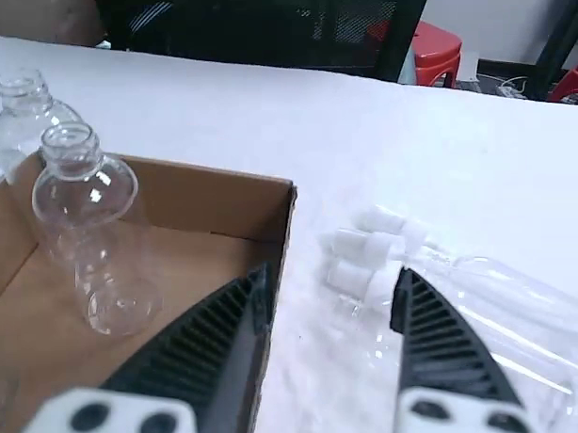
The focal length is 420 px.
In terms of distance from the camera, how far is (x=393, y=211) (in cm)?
31.2

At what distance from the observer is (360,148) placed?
0.365m

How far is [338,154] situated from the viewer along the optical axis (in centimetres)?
35.7

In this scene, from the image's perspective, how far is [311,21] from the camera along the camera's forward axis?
550 millimetres

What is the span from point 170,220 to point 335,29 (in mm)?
400

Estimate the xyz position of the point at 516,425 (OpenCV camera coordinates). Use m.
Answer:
(0.037, 0.034, 0.068)

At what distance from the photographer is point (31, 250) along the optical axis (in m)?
0.255

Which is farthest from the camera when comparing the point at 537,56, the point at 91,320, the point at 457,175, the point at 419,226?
the point at 537,56

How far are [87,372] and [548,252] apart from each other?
29.8 cm

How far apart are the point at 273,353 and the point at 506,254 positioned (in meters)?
0.177

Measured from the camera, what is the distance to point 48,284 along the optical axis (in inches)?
9.70

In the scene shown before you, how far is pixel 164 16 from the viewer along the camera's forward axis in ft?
1.851

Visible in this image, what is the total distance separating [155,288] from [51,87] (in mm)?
257

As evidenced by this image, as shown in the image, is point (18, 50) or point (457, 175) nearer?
point (457, 175)

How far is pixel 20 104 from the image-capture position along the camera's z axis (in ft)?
0.615

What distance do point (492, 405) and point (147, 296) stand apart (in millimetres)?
205

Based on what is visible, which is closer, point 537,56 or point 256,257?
point 256,257

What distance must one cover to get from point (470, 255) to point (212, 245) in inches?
6.83

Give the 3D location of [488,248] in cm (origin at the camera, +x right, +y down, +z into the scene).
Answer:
(13.9, 2.3, 29.3)

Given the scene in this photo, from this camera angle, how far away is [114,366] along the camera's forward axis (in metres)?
0.217

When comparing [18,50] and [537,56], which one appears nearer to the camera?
[18,50]

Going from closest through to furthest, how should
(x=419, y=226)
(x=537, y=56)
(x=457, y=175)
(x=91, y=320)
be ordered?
(x=91, y=320), (x=419, y=226), (x=457, y=175), (x=537, y=56)

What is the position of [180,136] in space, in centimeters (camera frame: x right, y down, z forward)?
(-9.1, -6.7, 35.8)
